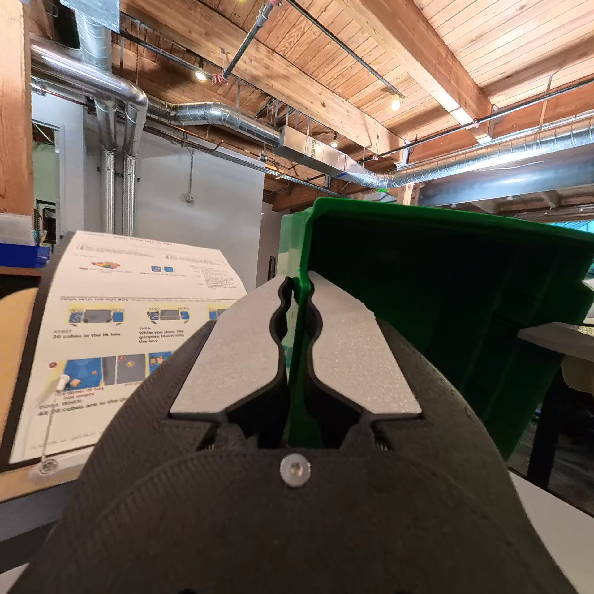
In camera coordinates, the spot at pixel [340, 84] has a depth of 125.6 inches.
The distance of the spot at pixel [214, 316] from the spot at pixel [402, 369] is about 15.5 inches.
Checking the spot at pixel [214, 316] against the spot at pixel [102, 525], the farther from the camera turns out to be the spot at pixel [214, 316].
